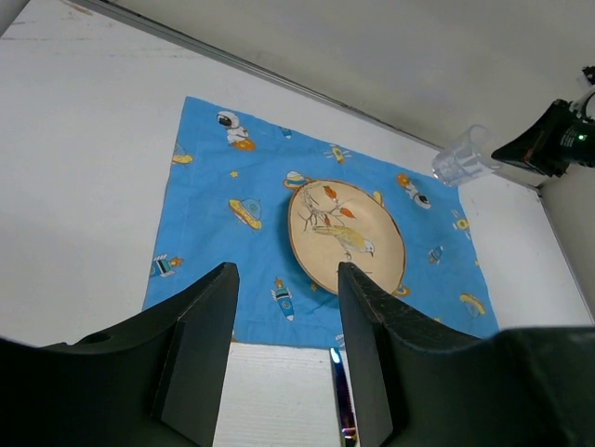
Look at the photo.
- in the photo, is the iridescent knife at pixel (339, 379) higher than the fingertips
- No.
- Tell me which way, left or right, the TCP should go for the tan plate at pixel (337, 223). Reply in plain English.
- Horizontally, the tan plate at pixel (337, 223) is offset from the gripper to the right.
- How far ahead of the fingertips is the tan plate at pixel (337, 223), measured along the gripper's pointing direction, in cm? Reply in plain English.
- Looking down the gripper's axis, the fingertips are behind the tan plate at pixel (337, 223) by 27.0cm.
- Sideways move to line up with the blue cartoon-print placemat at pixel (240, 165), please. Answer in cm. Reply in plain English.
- Measured sideways from the fingers, the position of the blue cartoon-print placemat at pixel (240, 165) is 8.0cm left.
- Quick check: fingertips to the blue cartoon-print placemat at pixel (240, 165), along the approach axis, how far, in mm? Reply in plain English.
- Depth-wise, along the approach, the blue cartoon-print placemat at pixel (240, 165) lies in front of the fingers by 322mm.
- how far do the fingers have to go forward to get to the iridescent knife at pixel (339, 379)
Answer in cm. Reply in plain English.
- The gripper's remaining advance to be level with the iridescent knife at pixel (339, 379) is 5.1cm.
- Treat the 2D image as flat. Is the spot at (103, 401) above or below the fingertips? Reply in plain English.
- The spot at (103, 401) appears below the fingertips in the 2D image.
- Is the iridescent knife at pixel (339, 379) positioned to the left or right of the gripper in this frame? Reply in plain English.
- The iridescent knife at pixel (339, 379) is positioned to the gripper's right.
